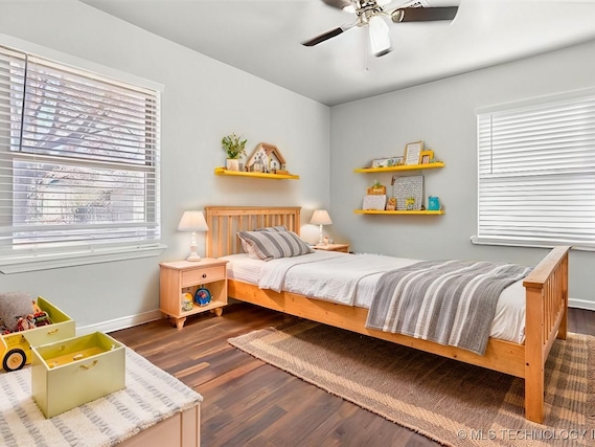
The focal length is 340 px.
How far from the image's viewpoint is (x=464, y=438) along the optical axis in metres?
1.52

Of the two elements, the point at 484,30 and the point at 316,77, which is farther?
the point at 316,77

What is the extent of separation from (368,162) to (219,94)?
7.32 ft

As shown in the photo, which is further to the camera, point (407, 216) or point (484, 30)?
point (407, 216)

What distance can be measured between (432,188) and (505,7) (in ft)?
6.67

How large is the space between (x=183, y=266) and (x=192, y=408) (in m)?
2.17

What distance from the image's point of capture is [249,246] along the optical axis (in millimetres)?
3446

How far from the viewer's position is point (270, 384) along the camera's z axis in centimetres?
205

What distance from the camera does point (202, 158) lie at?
11.7 feet

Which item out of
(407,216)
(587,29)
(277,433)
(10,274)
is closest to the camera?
(277,433)

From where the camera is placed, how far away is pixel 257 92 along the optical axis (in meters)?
4.12

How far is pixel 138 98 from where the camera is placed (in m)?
3.11

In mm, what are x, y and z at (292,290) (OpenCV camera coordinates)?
(-40, 541, 2729)

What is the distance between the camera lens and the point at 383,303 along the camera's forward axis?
215 centimetres

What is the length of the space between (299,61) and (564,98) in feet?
8.97

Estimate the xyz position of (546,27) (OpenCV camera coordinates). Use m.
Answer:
(2.20, -1.73, 2.89)

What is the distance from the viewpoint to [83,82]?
2765 millimetres

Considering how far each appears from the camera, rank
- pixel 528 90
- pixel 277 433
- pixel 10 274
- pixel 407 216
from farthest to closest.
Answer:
pixel 407 216 → pixel 528 90 → pixel 10 274 → pixel 277 433

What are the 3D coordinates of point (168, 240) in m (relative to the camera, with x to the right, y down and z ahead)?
(-1.24, 0.16, 3.32)

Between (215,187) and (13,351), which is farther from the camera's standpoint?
(215,187)

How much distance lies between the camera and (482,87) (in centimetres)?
380

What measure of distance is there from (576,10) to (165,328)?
435 cm

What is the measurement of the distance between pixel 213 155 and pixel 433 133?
2.69m
